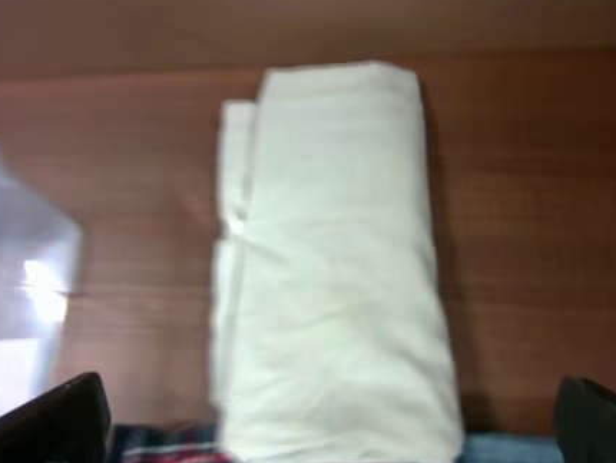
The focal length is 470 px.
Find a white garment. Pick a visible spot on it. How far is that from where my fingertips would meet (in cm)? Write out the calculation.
Where the fingertips would meet: pixel (341, 398), depth: about 9.5 cm
White garment: pixel (335, 396), depth: about 32.3 cm
Forward = object depth - fingertip depth = 32.3 - 9.5 = 22.8 cm
Right of the fingertips: about -0.4 cm
Down from the fingertips: about 8.2 cm
Distance = sqrt(forward^2 + right^2 + down^2) = sqrt(22.8^2 + (-0.4)^2 + 8.2^2) = 24.2 cm
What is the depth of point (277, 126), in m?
0.411
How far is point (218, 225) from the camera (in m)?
0.428
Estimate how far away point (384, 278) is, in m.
0.358
